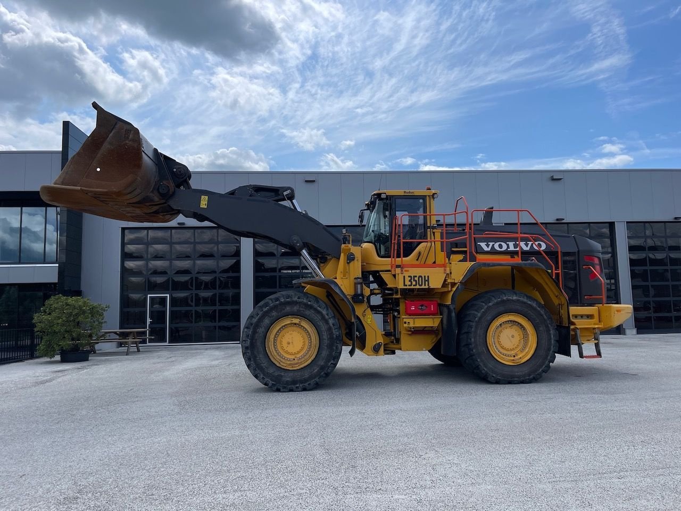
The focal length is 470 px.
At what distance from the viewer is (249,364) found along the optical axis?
709 centimetres

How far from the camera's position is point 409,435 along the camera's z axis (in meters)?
4.78

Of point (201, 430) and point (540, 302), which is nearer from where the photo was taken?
point (201, 430)

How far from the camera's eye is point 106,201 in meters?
6.88

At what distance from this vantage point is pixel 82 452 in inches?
177

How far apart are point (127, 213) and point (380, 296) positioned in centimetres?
447

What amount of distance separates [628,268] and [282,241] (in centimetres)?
1503

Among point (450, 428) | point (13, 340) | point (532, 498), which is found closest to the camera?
point (532, 498)

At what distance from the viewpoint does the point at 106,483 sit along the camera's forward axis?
3738mm

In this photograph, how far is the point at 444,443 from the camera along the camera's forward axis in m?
4.53

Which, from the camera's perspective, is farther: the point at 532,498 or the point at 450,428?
the point at 450,428

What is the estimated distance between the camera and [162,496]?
11.3ft

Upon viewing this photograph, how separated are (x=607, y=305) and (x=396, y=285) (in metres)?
3.55

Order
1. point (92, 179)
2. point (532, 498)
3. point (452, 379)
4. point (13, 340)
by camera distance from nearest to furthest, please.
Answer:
1. point (532, 498)
2. point (92, 179)
3. point (452, 379)
4. point (13, 340)

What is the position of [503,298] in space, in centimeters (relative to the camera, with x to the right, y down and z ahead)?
(256, 68, 745)

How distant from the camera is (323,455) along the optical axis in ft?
13.9

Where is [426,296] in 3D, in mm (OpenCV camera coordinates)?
(1409, 676, 7785)

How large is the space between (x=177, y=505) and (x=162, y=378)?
6226mm

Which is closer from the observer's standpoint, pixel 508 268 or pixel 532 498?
pixel 532 498

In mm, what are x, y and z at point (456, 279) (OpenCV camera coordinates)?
(1843, 386, 7559)

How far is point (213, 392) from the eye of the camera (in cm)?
729

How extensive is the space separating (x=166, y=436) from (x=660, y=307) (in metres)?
18.5

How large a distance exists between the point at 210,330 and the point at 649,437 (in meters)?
14.4
